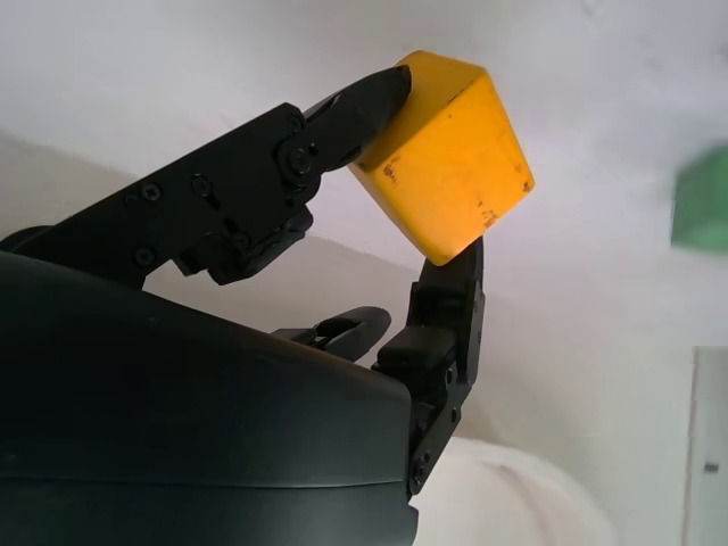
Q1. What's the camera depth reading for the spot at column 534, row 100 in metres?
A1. 0.224

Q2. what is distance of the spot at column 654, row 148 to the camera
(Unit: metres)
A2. 0.229

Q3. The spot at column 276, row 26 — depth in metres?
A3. 0.239

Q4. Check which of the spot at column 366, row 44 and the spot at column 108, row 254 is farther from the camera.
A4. spot at column 366, row 44

